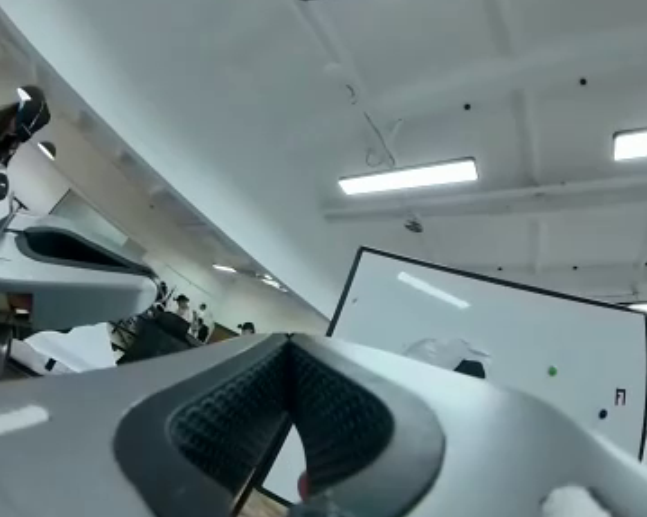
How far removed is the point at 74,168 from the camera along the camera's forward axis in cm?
366.3

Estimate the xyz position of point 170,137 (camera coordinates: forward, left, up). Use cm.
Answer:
(267.5, 180.3, 137.6)

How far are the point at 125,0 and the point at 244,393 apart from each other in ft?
12.05

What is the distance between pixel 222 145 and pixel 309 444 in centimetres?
367.2

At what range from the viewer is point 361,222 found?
4.19 metres

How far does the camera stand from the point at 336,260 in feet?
16.60

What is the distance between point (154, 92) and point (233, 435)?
3546 mm

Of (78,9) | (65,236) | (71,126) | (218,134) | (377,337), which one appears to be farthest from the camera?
(71,126)

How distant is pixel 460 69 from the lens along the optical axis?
1.89 metres

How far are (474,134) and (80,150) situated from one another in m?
6.27

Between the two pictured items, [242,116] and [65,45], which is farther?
[242,116]

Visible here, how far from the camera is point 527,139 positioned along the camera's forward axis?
7.207 feet

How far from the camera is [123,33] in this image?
5.942 ft

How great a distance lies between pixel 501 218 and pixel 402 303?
9.309 ft

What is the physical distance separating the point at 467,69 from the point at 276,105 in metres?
2.05

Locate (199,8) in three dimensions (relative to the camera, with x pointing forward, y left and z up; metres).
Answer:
(1.794, 1.193, 2.433)

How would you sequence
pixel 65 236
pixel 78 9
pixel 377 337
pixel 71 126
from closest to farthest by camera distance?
pixel 65 236, pixel 377 337, pixel 78 9, pixel 71 126

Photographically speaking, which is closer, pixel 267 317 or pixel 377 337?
pixel 377 337

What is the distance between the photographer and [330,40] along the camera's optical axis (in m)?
1.94

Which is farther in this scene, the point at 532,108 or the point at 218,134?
the point at 218,134

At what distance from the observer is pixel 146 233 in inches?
194.42

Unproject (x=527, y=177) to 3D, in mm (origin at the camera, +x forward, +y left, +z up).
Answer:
(2556, -2235, 773)

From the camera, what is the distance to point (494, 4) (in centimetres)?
132.5
